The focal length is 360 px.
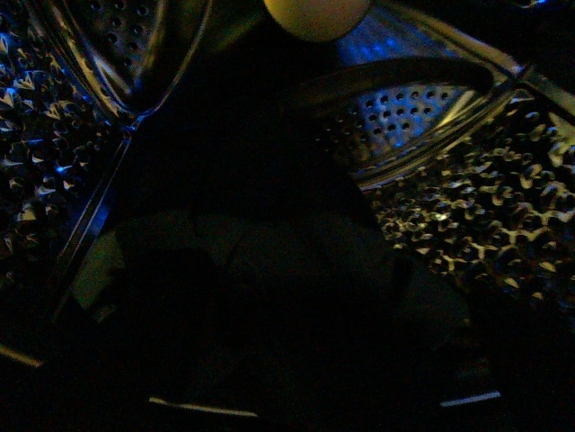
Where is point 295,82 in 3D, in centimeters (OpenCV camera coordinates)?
(0.9, -14.9, 38.5)

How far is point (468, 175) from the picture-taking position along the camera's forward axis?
41.3cm

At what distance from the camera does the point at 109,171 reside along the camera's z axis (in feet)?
1.130

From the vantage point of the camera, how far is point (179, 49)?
0.353 meters

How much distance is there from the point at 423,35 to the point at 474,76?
0.277 ft

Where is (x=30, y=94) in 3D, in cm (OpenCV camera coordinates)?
(-20.5, -10.1, 28.3)

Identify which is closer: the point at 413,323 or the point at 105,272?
the point at 413,323

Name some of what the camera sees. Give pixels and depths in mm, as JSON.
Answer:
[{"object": "clothes", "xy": [261, 271], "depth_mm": 219}]

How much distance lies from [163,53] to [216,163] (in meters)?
0.152

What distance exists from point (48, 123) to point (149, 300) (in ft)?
0.933

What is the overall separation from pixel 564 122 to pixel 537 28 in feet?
0.326

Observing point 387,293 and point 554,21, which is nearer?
point 387,293

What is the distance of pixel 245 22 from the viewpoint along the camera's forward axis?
0.340m

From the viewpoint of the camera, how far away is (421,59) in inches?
15.43

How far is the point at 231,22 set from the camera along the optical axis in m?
0.339

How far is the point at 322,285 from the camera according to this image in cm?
21.2

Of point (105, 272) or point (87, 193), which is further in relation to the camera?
point (87, 193)

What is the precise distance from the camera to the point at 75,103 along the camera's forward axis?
1.089 feet
